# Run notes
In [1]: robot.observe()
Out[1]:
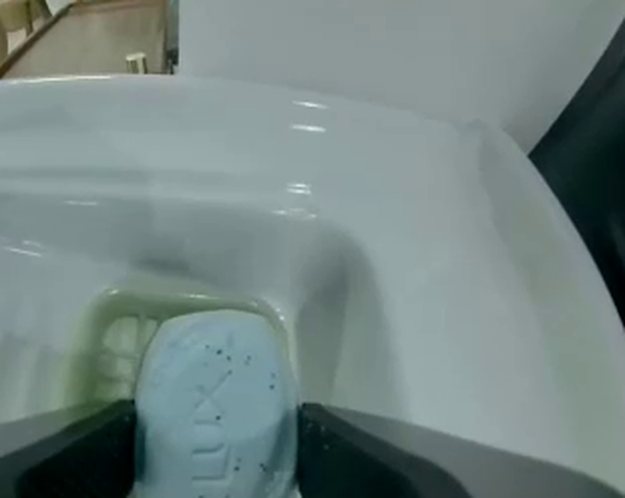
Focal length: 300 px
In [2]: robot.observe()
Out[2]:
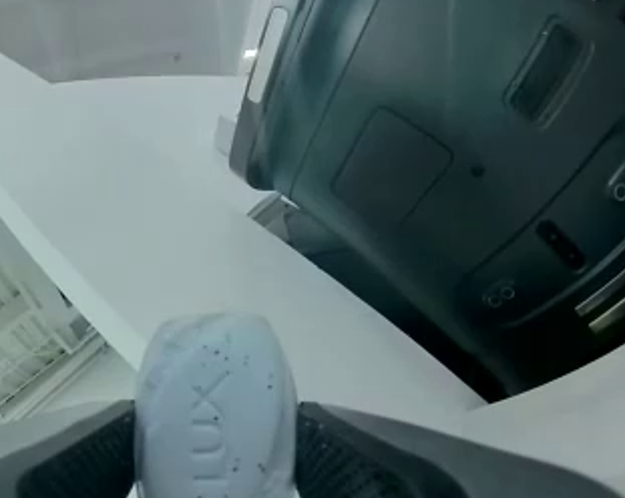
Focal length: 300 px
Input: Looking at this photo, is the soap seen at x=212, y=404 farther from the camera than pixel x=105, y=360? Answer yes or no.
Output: no
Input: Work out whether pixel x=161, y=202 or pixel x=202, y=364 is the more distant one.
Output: pixel x=161, y=202
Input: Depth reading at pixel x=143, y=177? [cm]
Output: 41.8 cm
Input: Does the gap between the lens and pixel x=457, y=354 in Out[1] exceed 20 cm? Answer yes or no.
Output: no
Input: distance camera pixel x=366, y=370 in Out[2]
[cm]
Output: 37.9 cm
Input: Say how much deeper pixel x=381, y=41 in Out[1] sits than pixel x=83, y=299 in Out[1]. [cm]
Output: 4.0 cm
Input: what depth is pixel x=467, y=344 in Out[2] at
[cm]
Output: 55.5 cm
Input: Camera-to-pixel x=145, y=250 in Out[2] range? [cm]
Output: 34.5 cm
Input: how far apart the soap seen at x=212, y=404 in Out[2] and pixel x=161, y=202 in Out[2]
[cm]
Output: 39.5 cm
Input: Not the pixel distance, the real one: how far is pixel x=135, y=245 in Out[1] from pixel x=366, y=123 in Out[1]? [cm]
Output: 13.4 cm
